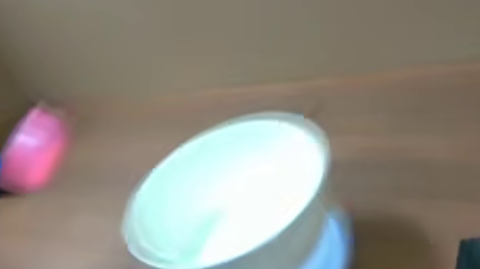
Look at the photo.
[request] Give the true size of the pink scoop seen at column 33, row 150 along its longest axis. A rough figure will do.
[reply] 72 mm
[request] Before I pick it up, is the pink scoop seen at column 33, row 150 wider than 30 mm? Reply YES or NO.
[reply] YES
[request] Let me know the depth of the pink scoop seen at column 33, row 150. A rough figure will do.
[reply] 434 mm
